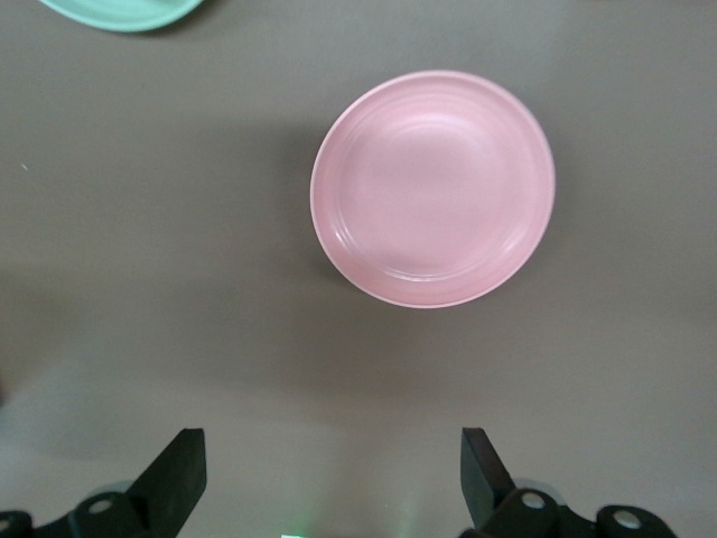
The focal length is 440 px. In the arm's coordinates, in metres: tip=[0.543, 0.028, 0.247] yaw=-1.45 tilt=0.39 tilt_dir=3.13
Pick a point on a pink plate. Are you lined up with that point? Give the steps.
Pink plate: pixel (434, 176)
Where the gripper would land: (363, 217)
Offset right in the image ≈ 0.060 m
Offset up in the image ≈ 0.035 m
Image right, in the arm's axes = (cos(yaw), sin(yaw)) = (cos(-1.45), sin(-1.45)) = (0.121, -0.993)
Image up, in the arm's axes = (-sin(yaw), cos(yaw)) = (0.993, 0.121)
Move = offset right × image right + offset up × image up = 0.060 × (0.121, -0.993) + 0.035 × (0.993, 0.121) = (0.042, -0.055) m
New position = tip + move = (0.543, 0.028) + (0.042, -0.055) = (0.585, -0.027) m
Distance to move = √(0.042² + (-0.055)²) = 0.069 m
Lined up (within 0.02 m)? 0.069 ≥ 0.02, so no
